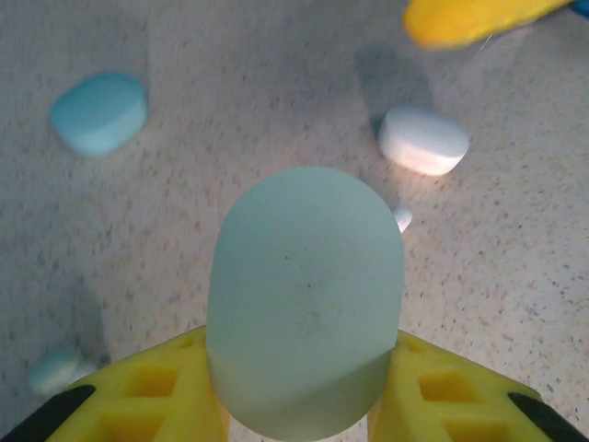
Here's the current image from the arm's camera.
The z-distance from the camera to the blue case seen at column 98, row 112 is 20.9 centimeters.
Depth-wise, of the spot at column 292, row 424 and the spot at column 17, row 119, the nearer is the spot at column 292, row 424.
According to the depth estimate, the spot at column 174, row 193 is 21.7 centimeters from the camera.
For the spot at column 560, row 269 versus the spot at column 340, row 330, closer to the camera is the spot at column 340, row 330.
